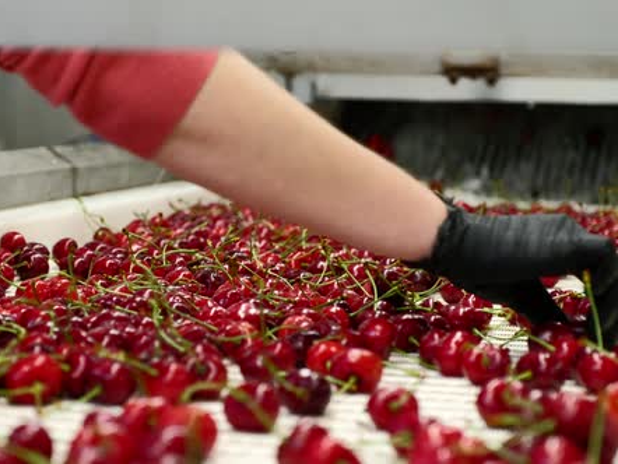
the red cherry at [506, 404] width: 30 millimeters
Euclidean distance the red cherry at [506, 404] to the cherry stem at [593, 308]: 108 millimeters
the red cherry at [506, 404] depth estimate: 785 millimeters
